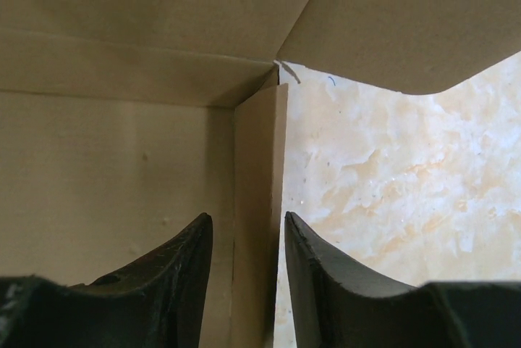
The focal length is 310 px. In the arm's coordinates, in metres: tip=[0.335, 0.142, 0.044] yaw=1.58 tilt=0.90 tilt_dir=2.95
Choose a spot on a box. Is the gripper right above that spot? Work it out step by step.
Box: at (119, 97)
Spot straight below the gripper: (248, 219)
Offset right in the image ≈ -0.060 m
Offset up in the image ≈ 0.058 m
Image right, in the arm's axes = (cos(yaw), sin(yaw)) = (cos(1.58), sin(1.58)) = (-0.009, 1.000)
Image up, in the arm's axes = (-sin(yaw), cos(yaw)) = (-1.000, -0.009)
Move = offset right × image right + offset up × image up = -0.060 × (-0.009, 1.000) + 0.058 × (-1.000, -0.009) = (-0.057, -0.061) m
Goal = tip + move = (0.335, 0.142) + (-0.057, -0.061) = (0.278, 0.081) m
Distance to move = √((-0.057)² + (-0.061)²) = 0.083 m
Lined up (within 0.02 m)? 0.083 ≥ 0.02, so no
